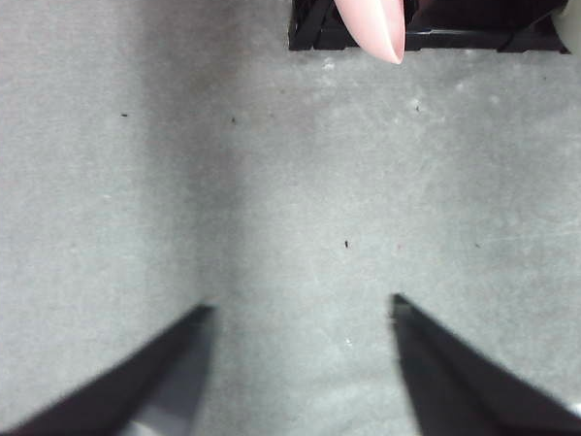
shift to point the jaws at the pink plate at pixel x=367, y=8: Right: 1.1in and up: 3.3in
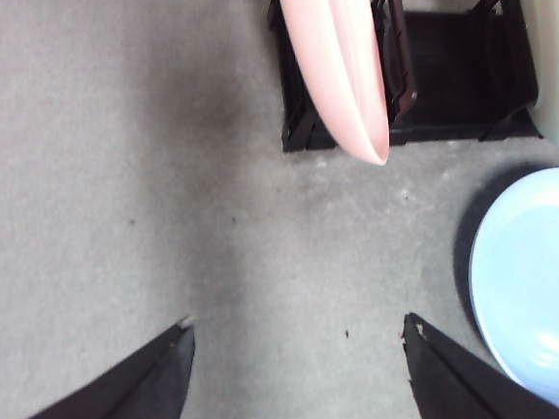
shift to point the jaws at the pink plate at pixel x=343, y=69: Right: 0.8in and up: 2.6in
